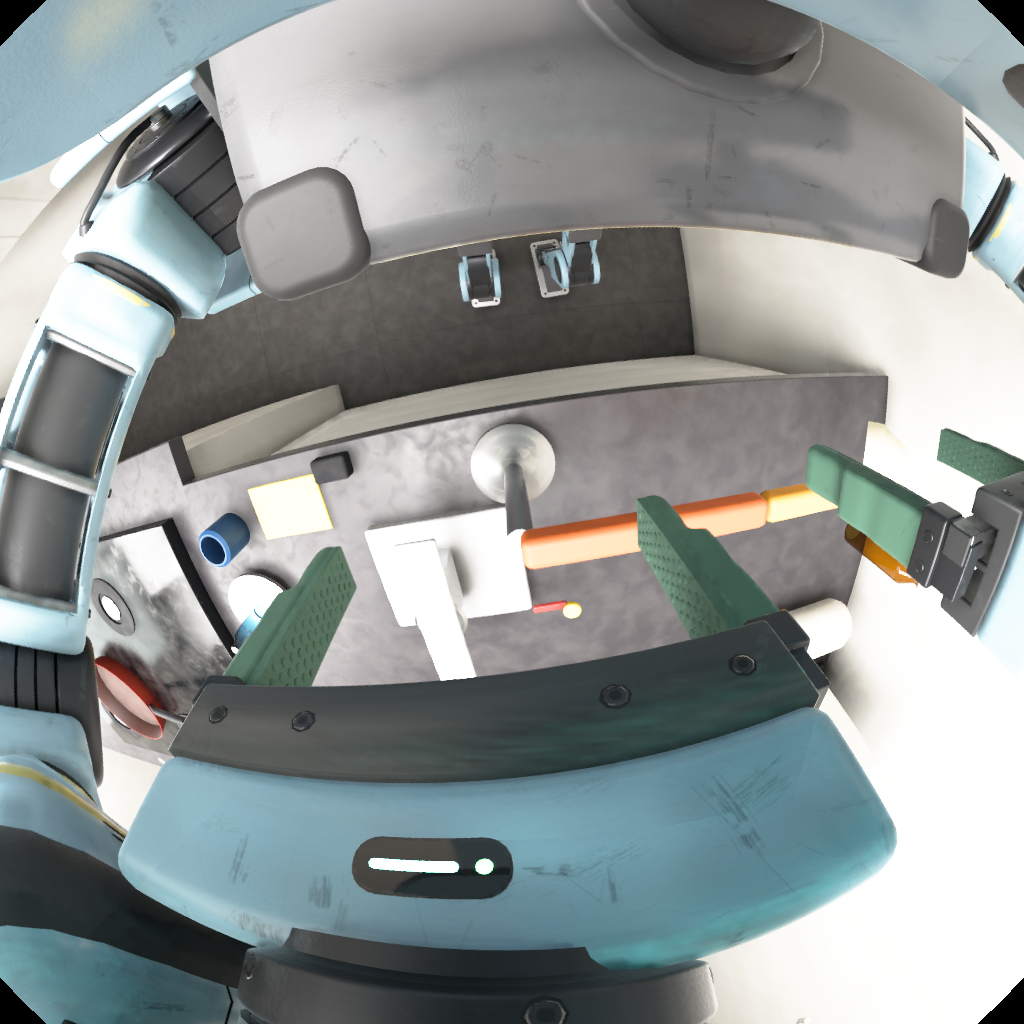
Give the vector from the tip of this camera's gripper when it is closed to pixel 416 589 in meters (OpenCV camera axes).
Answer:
(-0.103, 0.078, 0.320)

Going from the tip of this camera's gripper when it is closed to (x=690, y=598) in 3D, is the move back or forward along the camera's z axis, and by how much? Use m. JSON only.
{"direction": "back", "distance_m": 0.051}

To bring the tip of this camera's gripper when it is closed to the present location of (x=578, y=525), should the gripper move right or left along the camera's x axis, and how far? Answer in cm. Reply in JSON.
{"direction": "right", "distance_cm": 6.2}

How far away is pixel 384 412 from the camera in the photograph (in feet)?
3.602

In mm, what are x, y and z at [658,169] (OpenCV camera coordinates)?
(48, -112, 98)

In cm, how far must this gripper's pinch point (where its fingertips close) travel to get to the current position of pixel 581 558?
18.8

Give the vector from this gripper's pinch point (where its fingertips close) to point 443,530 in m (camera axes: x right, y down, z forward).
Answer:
(-0.087, 0.013, 0.426)

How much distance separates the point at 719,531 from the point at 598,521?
10.5 cm

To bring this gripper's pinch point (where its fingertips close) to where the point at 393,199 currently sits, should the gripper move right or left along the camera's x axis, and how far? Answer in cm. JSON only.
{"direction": "left", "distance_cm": 2.8}

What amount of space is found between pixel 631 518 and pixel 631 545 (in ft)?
0.071

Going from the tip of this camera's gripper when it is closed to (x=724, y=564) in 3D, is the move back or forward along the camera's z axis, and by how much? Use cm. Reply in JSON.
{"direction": "back", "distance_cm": 5.3}

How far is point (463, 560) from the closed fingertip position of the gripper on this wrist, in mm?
454

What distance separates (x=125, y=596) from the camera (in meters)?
0.614

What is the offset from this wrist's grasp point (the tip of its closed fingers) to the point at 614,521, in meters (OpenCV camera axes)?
(0.091, -0.005, 0.174)

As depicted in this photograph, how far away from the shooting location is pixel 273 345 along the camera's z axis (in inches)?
50.00

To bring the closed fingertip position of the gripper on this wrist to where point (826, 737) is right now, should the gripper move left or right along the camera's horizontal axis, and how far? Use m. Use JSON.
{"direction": "right", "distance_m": 0.050}

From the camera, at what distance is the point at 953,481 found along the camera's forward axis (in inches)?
15.61

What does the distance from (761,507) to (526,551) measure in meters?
0.205

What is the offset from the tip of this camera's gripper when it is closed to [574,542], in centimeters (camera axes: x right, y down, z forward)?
(5.7, 1.1, 16.8)

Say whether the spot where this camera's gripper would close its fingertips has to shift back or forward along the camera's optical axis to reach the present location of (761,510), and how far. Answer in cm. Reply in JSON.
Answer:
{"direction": "forward", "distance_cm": 16.2}
